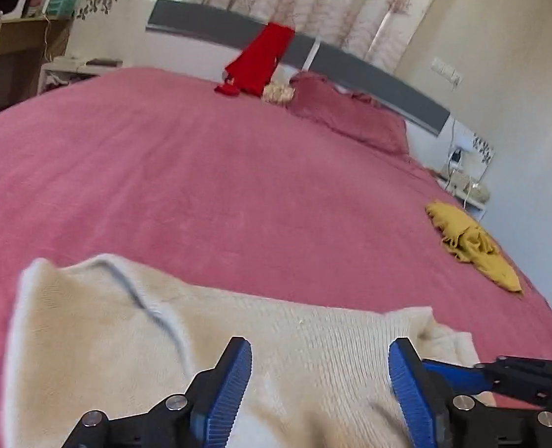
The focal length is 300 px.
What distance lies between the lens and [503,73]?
4.688ft

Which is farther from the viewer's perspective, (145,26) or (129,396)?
(145,26)

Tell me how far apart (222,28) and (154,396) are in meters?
1.633

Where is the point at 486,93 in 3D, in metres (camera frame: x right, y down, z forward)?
(1.332, -0.923, 1.516)

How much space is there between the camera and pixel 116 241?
210 mm

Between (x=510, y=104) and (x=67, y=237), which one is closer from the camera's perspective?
(x=67, y=237)

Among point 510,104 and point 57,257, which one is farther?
point 510,104

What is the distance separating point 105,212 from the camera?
232 mm

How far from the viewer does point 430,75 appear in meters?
1.500

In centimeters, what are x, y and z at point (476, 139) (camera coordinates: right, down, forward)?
(124.9, -58.9, 157.6)

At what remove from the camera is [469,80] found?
1491 millimetres

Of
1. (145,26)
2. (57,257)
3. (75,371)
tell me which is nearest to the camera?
(75,371)

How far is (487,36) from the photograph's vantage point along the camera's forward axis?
4.311 ft

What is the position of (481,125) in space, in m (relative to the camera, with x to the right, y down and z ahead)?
(1.341, -0.716, 1.627)

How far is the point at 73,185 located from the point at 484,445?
33.1cm

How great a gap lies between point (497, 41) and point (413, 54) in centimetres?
68.2

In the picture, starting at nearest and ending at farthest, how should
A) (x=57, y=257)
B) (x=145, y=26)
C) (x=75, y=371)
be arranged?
(x=75, y=371), (x=57, y=257), (x=145, y=26)

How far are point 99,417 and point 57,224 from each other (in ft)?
0.656

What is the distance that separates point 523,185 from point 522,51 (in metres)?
0.965

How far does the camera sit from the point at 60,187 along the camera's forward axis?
23.6 cm

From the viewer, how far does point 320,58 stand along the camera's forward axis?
127.8cm

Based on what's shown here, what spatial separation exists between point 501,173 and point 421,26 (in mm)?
1044

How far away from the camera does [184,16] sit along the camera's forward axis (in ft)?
4.170
